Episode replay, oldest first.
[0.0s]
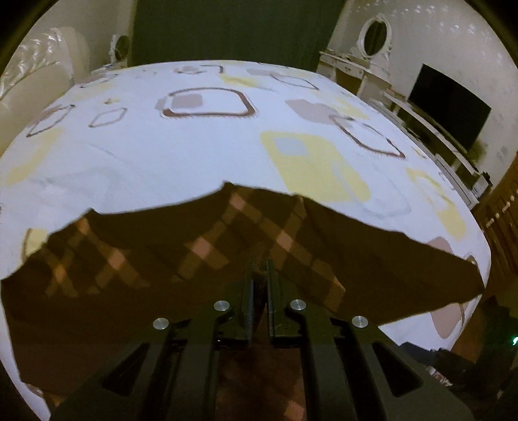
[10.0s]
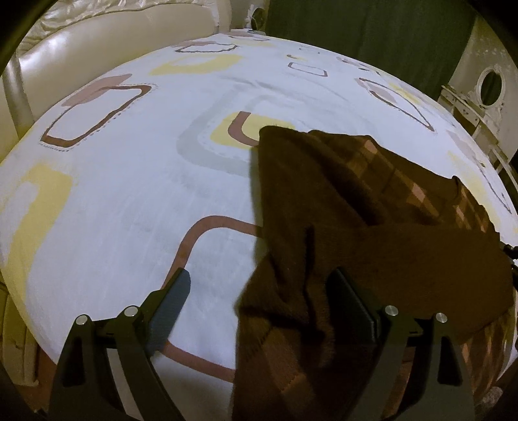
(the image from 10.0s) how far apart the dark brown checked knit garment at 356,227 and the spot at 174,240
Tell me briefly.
I get 122 millimetres.
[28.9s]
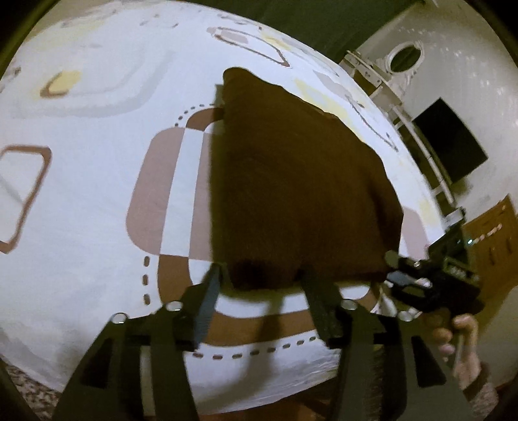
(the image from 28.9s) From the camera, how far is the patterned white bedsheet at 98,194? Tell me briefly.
I'd estimate 122 millimetres.
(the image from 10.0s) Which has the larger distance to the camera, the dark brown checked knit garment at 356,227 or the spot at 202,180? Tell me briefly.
The spot at 202,180 is deeper.
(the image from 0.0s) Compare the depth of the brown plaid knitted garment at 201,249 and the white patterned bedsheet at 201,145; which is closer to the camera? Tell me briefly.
The brown plaid knitted garment, it seems.
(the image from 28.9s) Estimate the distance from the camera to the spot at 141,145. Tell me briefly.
Estimated at 161 millimetres.
